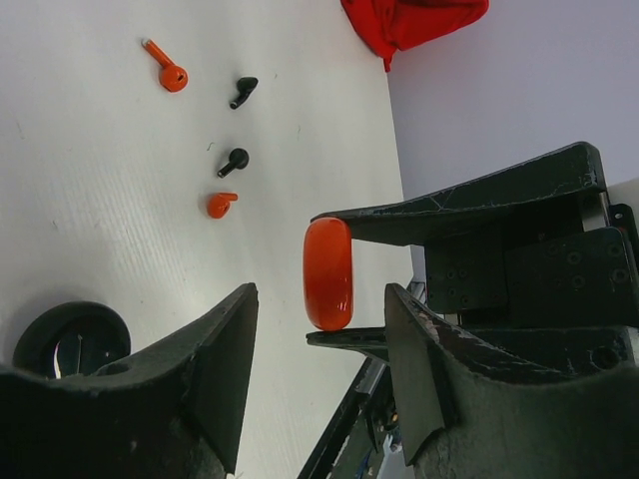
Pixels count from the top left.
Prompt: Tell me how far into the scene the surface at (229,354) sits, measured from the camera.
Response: 9.8cm.

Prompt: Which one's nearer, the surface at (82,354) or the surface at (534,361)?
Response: The surface at (534,361).

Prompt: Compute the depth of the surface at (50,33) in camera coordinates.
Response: 18.3cm.

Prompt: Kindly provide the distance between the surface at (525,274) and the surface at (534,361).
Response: 4.2cm.

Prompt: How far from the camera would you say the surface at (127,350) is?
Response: 19.1cm.

